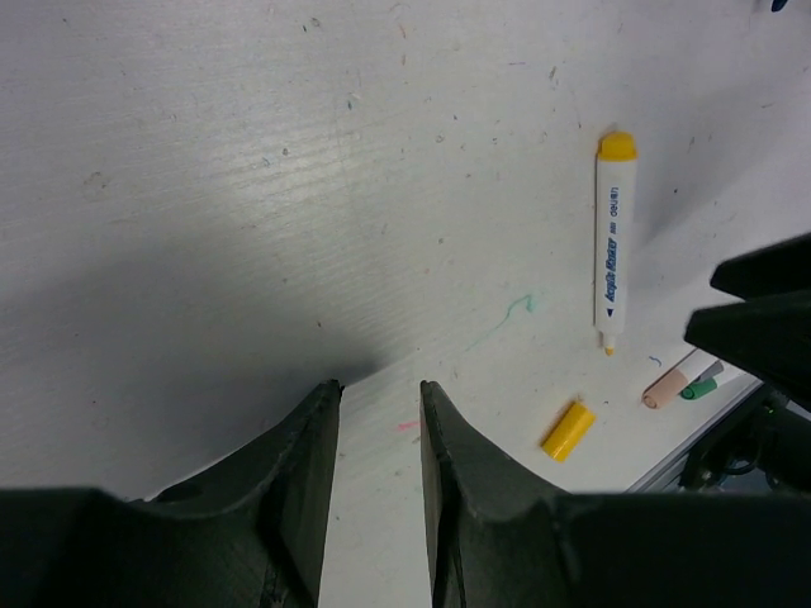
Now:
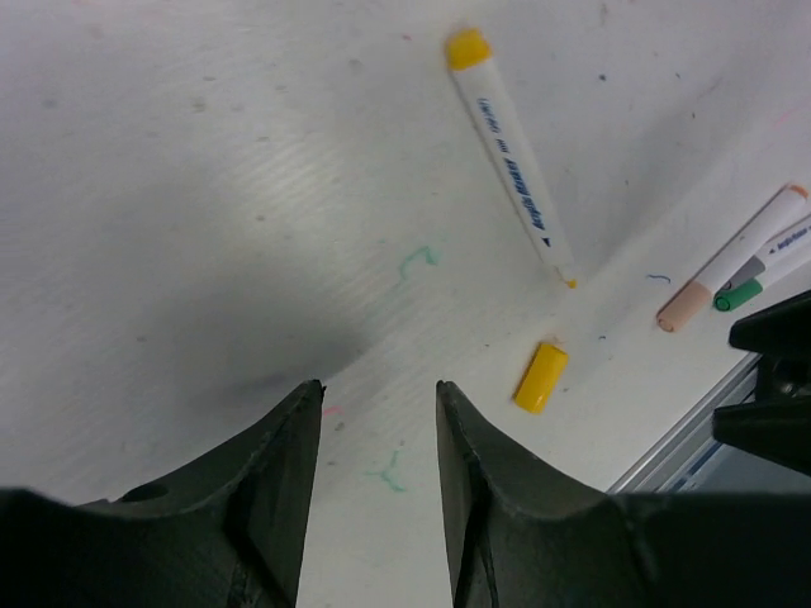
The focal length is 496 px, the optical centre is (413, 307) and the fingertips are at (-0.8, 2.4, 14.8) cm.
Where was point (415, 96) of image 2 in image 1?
[568, 172]
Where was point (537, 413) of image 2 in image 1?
[559, 461]
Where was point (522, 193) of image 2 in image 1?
[610, 268]
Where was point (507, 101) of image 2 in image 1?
[630, 195]
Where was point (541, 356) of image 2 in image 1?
[572, 411]
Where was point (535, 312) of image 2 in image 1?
[575, 369]
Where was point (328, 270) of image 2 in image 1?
[465, 297]
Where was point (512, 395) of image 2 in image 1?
[541, 441]
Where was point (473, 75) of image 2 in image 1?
[613, 168]
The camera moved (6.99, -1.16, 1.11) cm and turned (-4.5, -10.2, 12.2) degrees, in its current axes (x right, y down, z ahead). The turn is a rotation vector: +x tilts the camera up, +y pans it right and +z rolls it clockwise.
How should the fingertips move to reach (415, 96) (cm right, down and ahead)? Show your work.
Match in image 1: (568, 172)
Lens distortion: small
With the camera's turn undone = (568, 172) rotated by (4.5, 10.2, -12.2) degrees = (636, 75)
Shift in x = 636 − 415 = 221 px
Pixels from centre = 636 − 413 = 223 px
Depth = (focal length × move right − pixels from centre × move ahead) / shift = (496 × 6.99 − 223 × 1.11) / 221 = (3467.04 − 247.53) / 221 = 3219.51 / 221 = 14.6 cm
Right of the camera = (x − centre x) × depth / focal length = (415 − 413) × 14.6 / 496 = 0.1 cm
Down from the camera = (y − centre y) × depth / focal length = (96 − 307) × 14.6 / 496 = -6.2 cm
Offset = (right, down, depth) − fingertips = (0.1, -6.2, 14.6) − (-0.8, 2.4, 14.8) = (0.9, -8.6, -0.2) cm
Between the fingers? no
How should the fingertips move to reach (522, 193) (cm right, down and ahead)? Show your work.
Match in image 1: (610, 268)
Lens distortion: small
With the camera's turn undone = (610, 268) rotated by (4.5, 10.2, -12.2) degrees = (705, 168)
Shift in x = 705 − 522 = 183 px
Pixels from centre = 705 − 413 = 292 px
Depth = (focal length × move right − pixels from centre × move ahead) / shift = (496 × 6.99 − 292 × 1.11) / 183 = (3467.04 − 324.12) / 183 = 3142.92 / 183 = 17.2 cm
Right of the camera = (x − centre x) × depth / focal length = (522 − 413) × 17.2 / 496 = 3.8 cm
Down from the camera = (y − centre y) × depth / focal length = (193 − 307) × 17.2 / 496 = -4.0 cm
Offset = (right, down, depth) − fingertips = (3.8, -4.0, 17.2) − (-0.8, 2.4, 14.8) = (4.6, -6.4, 2.4) cm
Between the fingers? no
